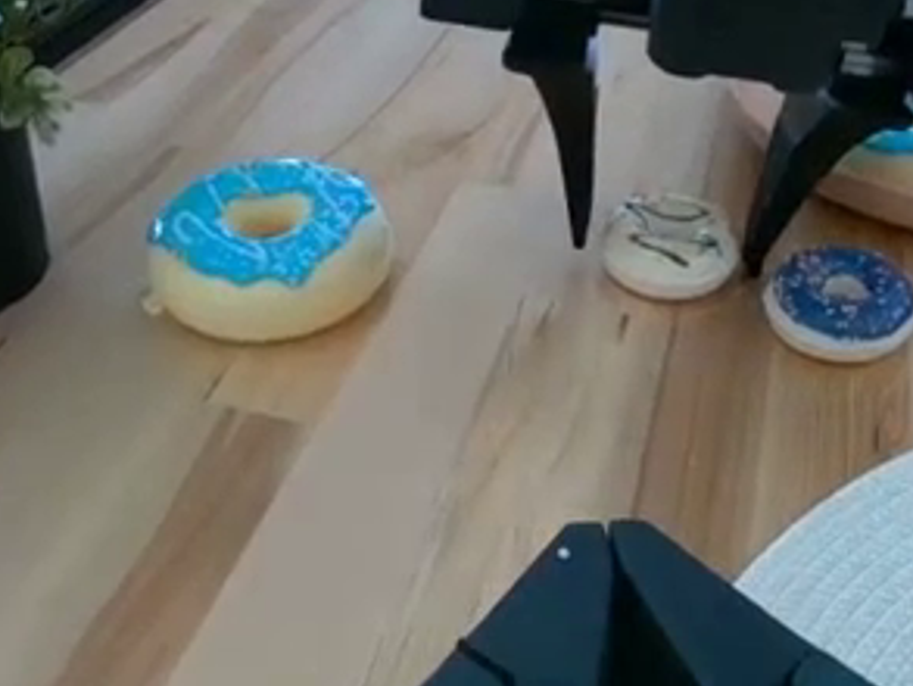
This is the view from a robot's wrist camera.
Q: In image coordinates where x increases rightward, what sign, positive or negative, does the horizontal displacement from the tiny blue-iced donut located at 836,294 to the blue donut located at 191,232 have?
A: negative
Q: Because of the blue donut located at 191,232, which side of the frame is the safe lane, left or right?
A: right
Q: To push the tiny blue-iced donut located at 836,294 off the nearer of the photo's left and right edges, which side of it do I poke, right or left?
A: left
